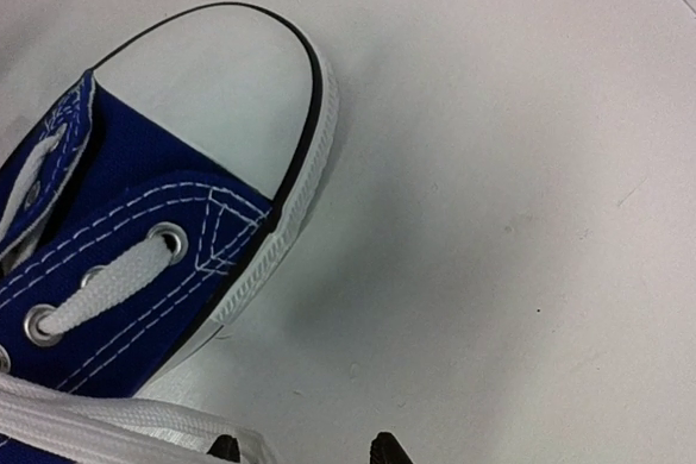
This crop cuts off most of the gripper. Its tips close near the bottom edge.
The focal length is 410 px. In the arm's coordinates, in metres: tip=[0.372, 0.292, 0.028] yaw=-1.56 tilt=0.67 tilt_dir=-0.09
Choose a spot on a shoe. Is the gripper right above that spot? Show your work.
Shoe: pixel (150, 204)
Where the gripper would land: (306, 422)
Offset right in the picture ~ -0.037 m
Offset up in the picture ~ 0.056 m
Picture right, in the arm's axes = (cos(yaw), sin(yaw)) = (cos(-1.56), sin(-1.56)) = (0.011, -1.000)
Picture up, in the arm's axes = (-sin(yaw), cos(yaw)) = (1.000, 0.011)
Move = offset right * picture right + offset up * picture up = -0.037 * (0.011, -1.000) + 0.056 * (1.000, 0.011) = (0.056, 0.038) m
New position = tip + move = (0.372, 0.292) + (0.056, 0.038) = (0.428, 0.330) m
Distance to move = sqrt(0.056**2 + 0.038**2) = 0.068 m
Lined up (within 0.02 m)? 0.068 >= 0.02, so no
